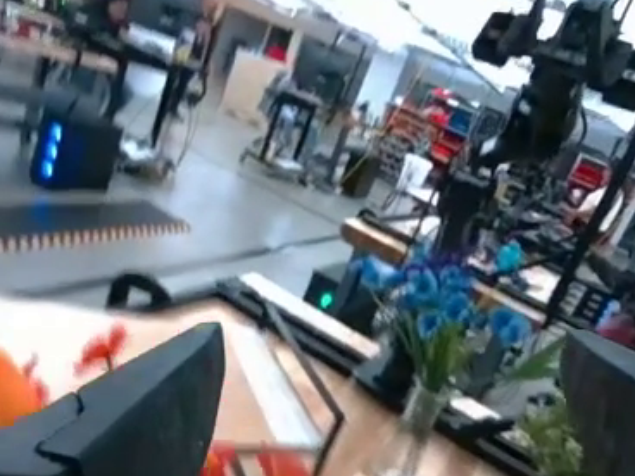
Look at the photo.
How far would I have to move to get from the surface at 164,214 to the surface at 254,176 in a straight line?
Answer: about 1.83 m
Ranking the surface at 68,19 and the surface at 254,176 by distance from the camera, which comes out farther?
Answer: the surface at 254,176
What distance is the surface at 537,313 from the camera at?
Answer: about 1.90 m
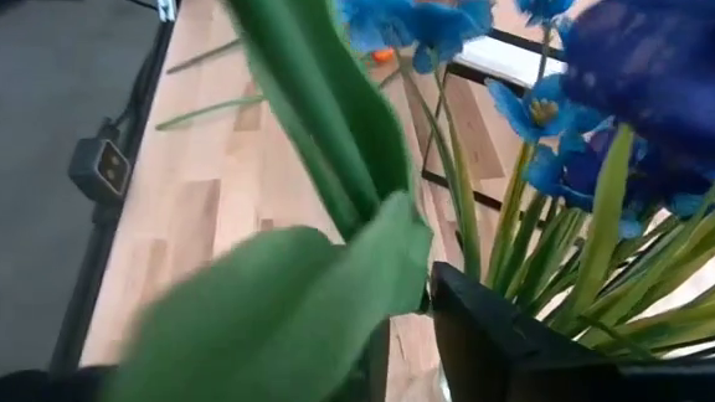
How far would I have to move to get from the surface at 318,135 to the surface at 129,150 in a straight line?
Answer: about 0.45 m
Ranking the surface at 181,78 and the surface at 484,309 by distance from the camera, which comes out farther?
Answer: the surface at 181,78
What distance is the surface at 194,218 from the camera at?
Answer: about 0.41 m
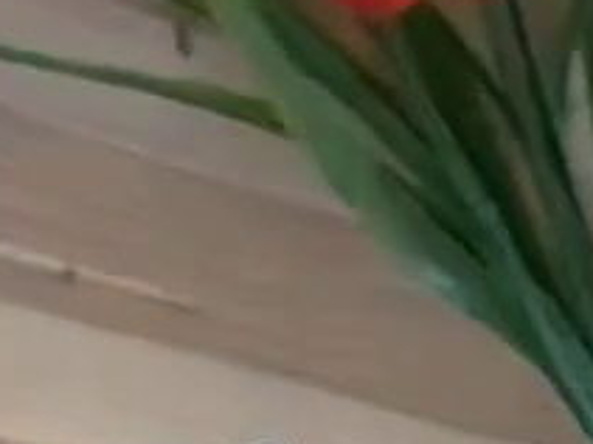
How far would I have to move to get from the surface at 170,338 to the surface at 23,127 in a straight line?
Answer: about 0.04 m
What distance is the surface at 203,198 from the camera at?
Answer: about 0.15 m
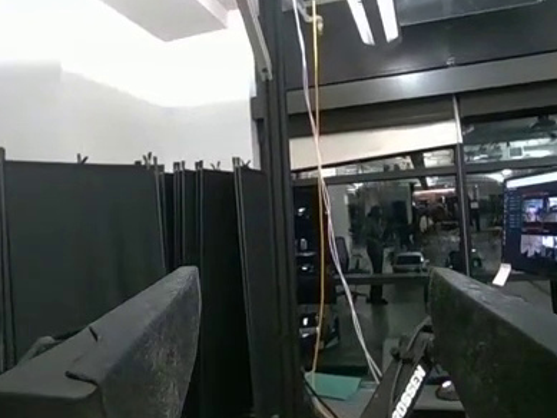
How far would I have to move to get from the surface at 192,281 to the surface at 88,268 in a straight line?
Answer: about 2.46 m
What distance is the surface at 215,176 from the camera at?
Answer: about 3.06 m
